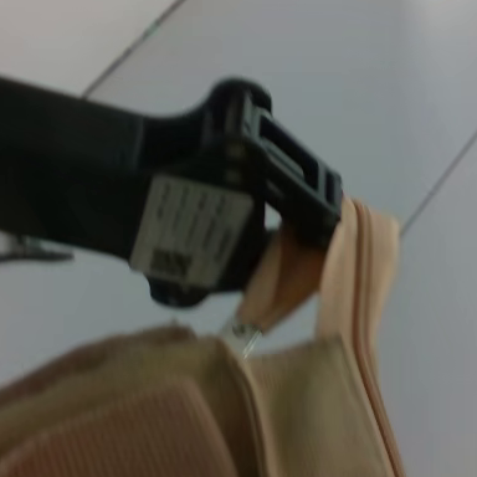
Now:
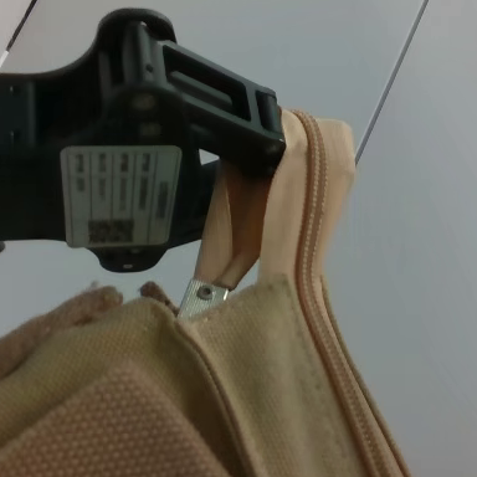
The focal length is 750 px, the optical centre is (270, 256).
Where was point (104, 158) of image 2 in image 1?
[187, 193]
